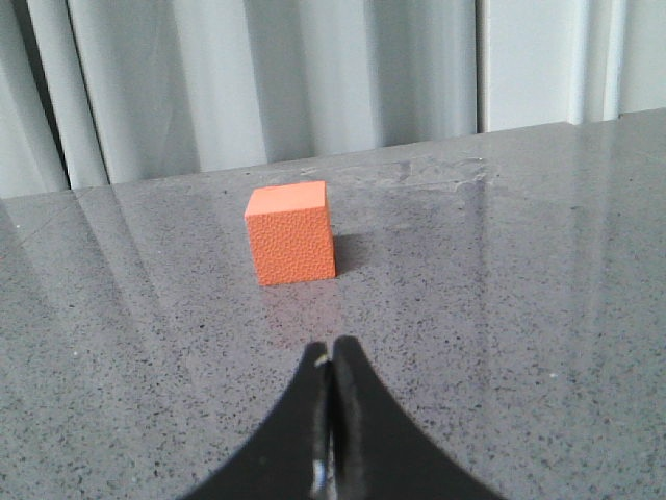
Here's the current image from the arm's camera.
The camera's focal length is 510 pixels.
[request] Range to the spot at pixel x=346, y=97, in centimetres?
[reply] 69.3 centimetres.
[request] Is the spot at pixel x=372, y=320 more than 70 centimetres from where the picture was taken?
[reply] No.
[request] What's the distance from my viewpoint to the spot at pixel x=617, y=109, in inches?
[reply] 26.1 inches.
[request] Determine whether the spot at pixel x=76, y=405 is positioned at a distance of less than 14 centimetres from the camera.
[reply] No.
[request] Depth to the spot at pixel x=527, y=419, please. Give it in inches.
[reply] 8.8 inches.
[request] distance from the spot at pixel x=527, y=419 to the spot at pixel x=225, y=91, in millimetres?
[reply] 587 millimetres.
